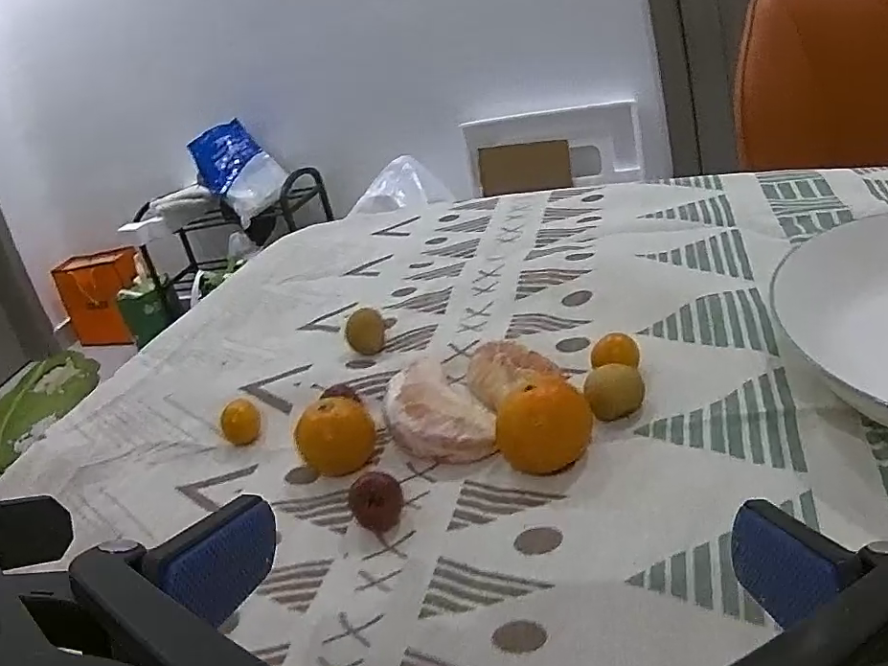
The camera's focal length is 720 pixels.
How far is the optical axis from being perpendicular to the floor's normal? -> 28°
